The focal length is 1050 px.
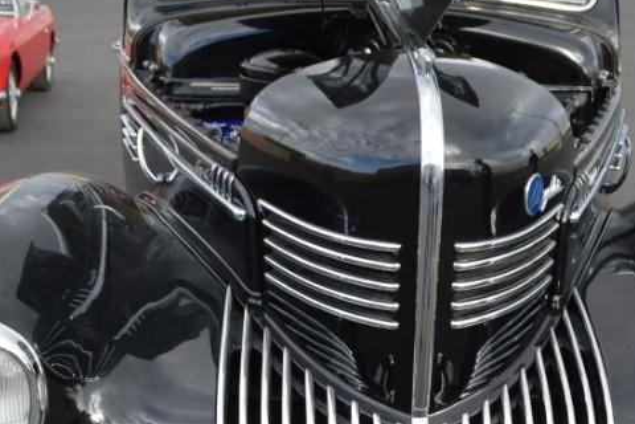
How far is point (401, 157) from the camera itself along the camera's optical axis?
204 cm

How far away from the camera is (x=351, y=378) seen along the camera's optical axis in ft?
6.92

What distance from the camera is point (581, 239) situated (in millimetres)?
2590

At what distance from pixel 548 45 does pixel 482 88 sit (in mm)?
1362

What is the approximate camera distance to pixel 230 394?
2.04m

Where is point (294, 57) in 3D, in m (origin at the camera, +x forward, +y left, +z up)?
(3.18, 0.07, 0.46)

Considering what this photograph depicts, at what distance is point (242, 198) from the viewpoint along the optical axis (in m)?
2.36

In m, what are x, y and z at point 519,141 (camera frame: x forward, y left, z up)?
(2.14, -0.41, 0.14)

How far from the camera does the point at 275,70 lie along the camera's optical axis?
300cm

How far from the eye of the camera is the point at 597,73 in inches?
141

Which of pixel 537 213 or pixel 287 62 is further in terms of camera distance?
pixel 287 62

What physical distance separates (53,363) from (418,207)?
750 mm

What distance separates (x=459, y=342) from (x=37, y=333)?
824 millimetres

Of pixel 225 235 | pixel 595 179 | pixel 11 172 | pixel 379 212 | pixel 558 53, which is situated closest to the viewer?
pixel 379 212

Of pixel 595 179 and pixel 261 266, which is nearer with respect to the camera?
pixel 261 266

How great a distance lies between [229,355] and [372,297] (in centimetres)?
31

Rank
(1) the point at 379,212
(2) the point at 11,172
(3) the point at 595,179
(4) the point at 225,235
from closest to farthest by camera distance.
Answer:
(1) the point at 379,212
(4) the point at 225,235
(3) the point at 595,179
(2) the point at 11,172

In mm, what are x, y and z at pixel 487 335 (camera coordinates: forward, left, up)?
(2150, -354, -257)

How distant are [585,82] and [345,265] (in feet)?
5.78

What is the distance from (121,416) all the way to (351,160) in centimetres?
66

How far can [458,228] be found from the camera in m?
2.05

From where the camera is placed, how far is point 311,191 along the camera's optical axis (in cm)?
216

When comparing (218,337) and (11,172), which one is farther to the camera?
(11,172)
